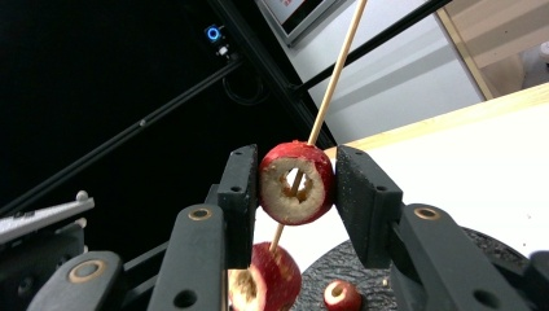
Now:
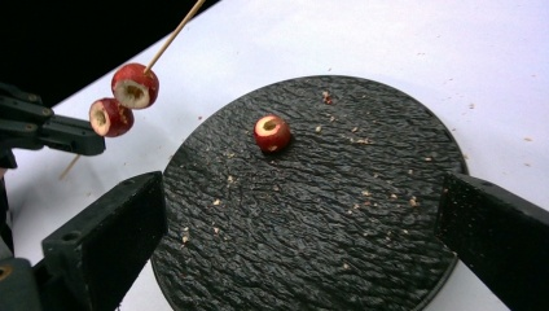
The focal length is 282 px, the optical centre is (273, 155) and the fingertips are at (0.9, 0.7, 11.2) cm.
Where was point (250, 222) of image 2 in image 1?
out of view
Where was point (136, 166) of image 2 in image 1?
out of view
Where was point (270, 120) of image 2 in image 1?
[336, 285]
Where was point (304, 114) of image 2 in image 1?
[368, 272]
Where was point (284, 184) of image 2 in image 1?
out of view
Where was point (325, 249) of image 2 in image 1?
out of view
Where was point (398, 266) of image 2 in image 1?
out of view
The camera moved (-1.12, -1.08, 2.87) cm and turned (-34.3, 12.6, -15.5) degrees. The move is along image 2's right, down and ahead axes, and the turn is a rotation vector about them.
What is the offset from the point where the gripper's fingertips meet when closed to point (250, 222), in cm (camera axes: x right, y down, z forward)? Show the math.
Match in image 1: out of view, so can't triangulate
Depth ≈ 19.0 cm
Right of the camera = (x − centre x) × depth ÷ focal length = (250 − 273) × 19.0 ÷ 282 = -1.5 cm
Down from the camera = (y − centre y) × depth ÷ focal length = (222 − 155) × 19.0 ÷ 282 = 4.5 cm
From the fingertips = (right, down, depth) − fingertips = (-1.5, 4.5, 19.0) − (0.9, 0.7, 11.2) = (-2.4, 3.8, 7.8) cm
Between the fingers? no
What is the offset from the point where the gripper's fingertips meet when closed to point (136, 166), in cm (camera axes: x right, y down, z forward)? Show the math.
Match in image 1: out of view, so can't triangulate
Depth ≈ 28.2 cm
Right of the camera = (x − centre x) × depth ÷ focal length = (136 − 273) × 28.2 ÷ 282 = -13.7 cm
Down from the camera = (y − centre y) × depth ÷ focal length = (166 − 155) × 28.2 ÷ 282 = 1.1 cm
From the fingertips = (right, down, depth) − fingertips = (-13.7, 1.1, 28.2) − (0.9, 0.7, 11.2) = (-14.6, 0.4, 17.0) cm
Between the fingers? no
